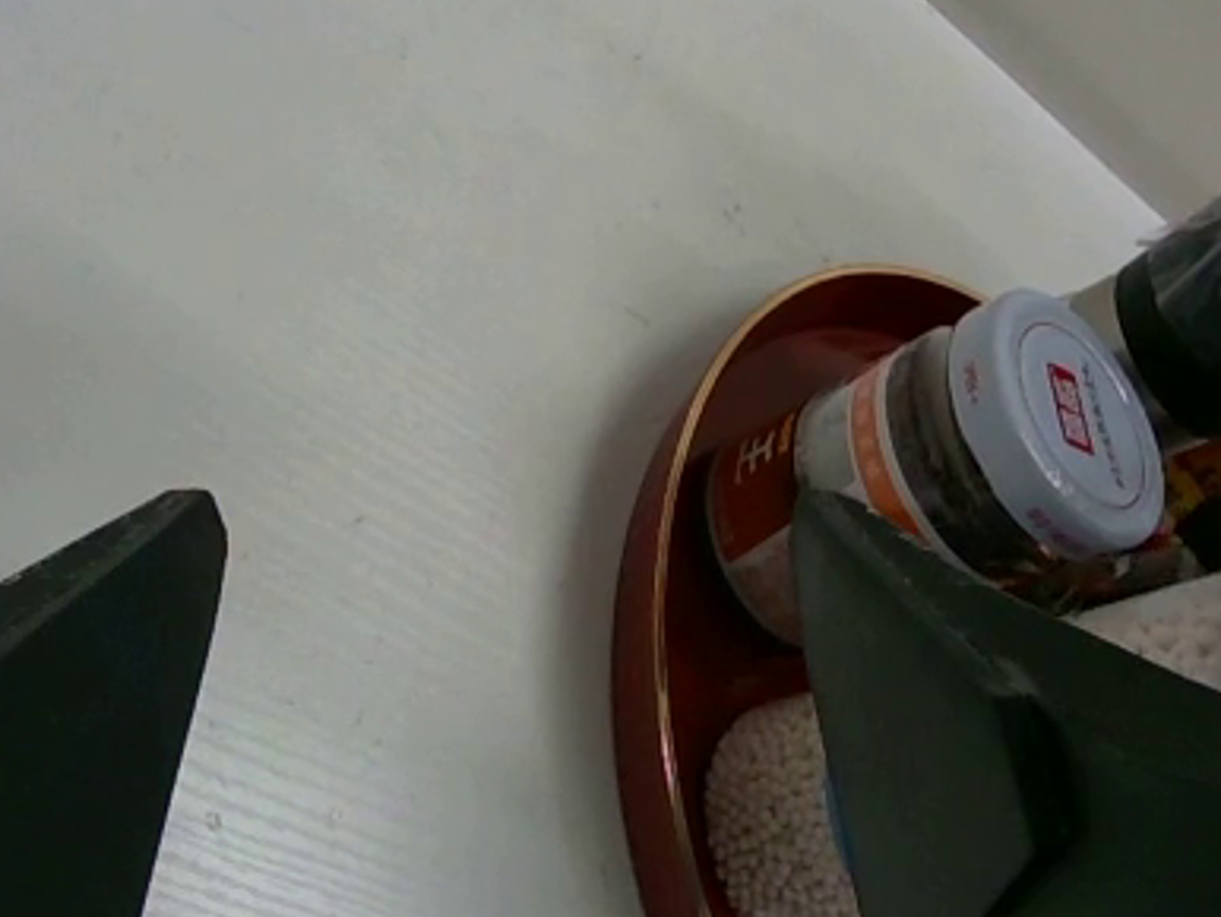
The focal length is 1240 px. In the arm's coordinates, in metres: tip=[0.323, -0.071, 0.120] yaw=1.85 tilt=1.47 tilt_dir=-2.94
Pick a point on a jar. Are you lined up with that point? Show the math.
Jar: pixel (994, 434)
Where the gripper would land, going straight down: (152, 728)
Offset right in the image ≈ 0.129 m
Offset up in the image ≈ 0.060 m
Image right, in the arm's axes = (cos(yaw), sin(yaw)) = (cos(1.85), sin(1.85)) = (-0.276, 0.961)
Image up, in the arm's axes = (-sin(yaw), cos(yaw)) = (-0.961, -0.276)
Move = offset right * image right + offset up * image up = 0.129 * (-0.276, 0.961) + 0.060 * (-0.961, -0.276) = (-0.093, 0.107) m
Goal = tip + move = (0.323, -0.071) + (-0.093, 0.107) = (0.230, 0.036) m
Distance to move = sqrt((-0.093)^2 + 0.107^2) = 0.142 m
Lined up (within 0.02 m)? 0.142 >= 0.02, so no
